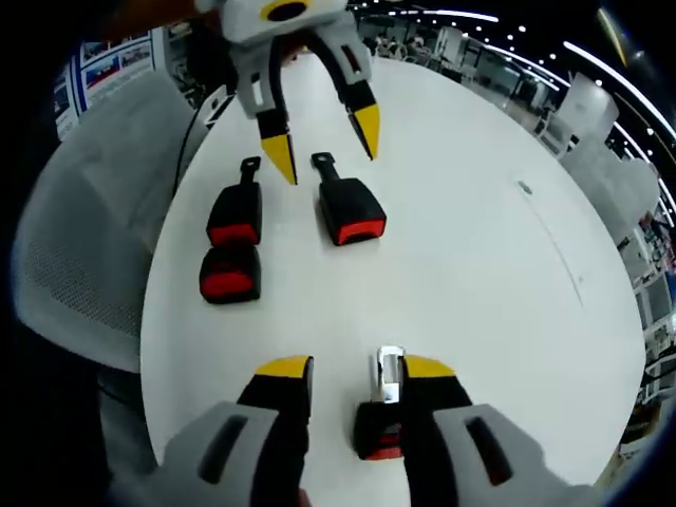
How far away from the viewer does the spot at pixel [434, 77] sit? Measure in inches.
34.2
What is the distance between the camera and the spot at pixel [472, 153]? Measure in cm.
35.4
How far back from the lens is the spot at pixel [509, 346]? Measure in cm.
16.7
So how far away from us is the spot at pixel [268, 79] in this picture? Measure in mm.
117
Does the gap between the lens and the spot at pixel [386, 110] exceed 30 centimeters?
yes
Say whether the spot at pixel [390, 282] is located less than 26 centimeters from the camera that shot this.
yes
